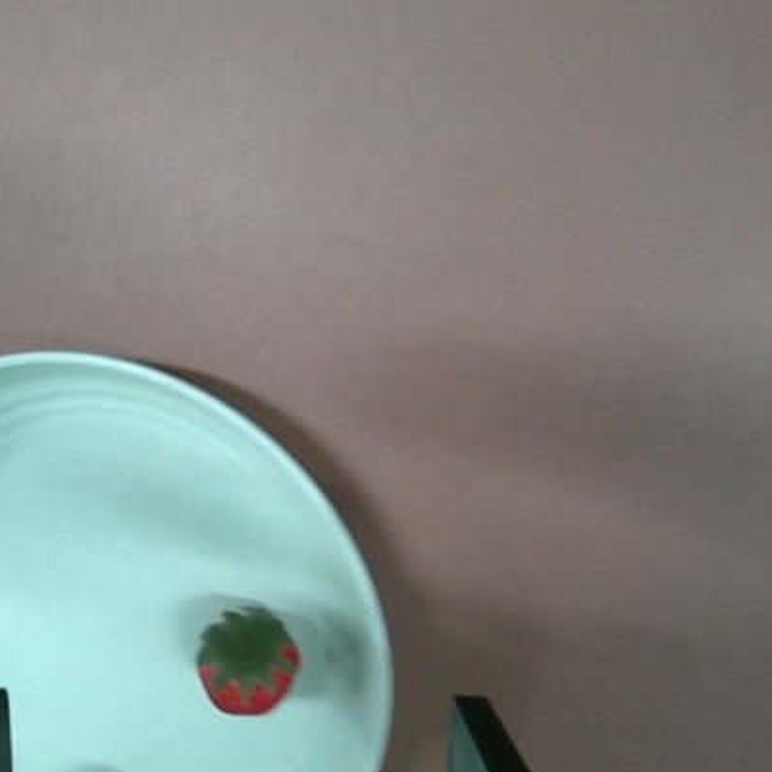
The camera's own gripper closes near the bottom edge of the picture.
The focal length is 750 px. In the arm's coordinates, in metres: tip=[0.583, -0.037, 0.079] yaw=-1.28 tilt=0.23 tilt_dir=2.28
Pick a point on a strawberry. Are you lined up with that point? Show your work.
Strawberry: at (247, 659)
Spot straight below the gripper: (297, 603)
Offset right in the image ≈ -0.011 m
Offset up in the image ≈ -0.010 m
Image right, in the arm's axes = (cos(yaw), sin(yaw)) = (cos(-1.28), sin(-1.28)) = (0.287, -0.958)
Image up, in the arm's axes = (-sin(yaw), cos(yaw)) = (0.958, 0.287)
Move = offset right * image right + offset up * image up = -0.011 * (0.287, -0.958) + (-0.010) * (0.958, 0.287) = (-0.013, 0.008) m
New position = tip + move = (0.583, -0.037) + (-0.013, 0.008) = (0.570, -0.029) m
Distance to move = sqrt((-0.013)^2 + 0.008^2) = 0.015 m
Lined up (within 0.02 m)? 0.015 < 0.02, so yes
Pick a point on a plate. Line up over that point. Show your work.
Plate: at (47, 522)
Spot straight below the gripper: (297, 603)
Offset right in the image ≈ -0.088 m
Offset up in the image ≈ 0.022 m
Image right, in the arm's axes = (cos(yaw), sin(yaw)) = (cos(-1.28), sin(-1.28)) = (0.287, -0.958)
Image up, in the arm's axes = (-sin(yaw), cos(yaw)) = (0.958, 0.287)
Move = offset right * image right + offset up * image up = -0.088 * (0.287, -0.958) + 0.022 * (0.958, 0.287) = (-0.004, 0.091) m
New position = tip + move = (0.583, -0.037) + (-0.004, 0.091) = (0.579, 0.054) m
Distance to move = sqrt((-0.004)^2 + 0.091^2) = 0.091 m
Lined up before moving (within 0.02 m)? 0.091 >= 0.02, so no
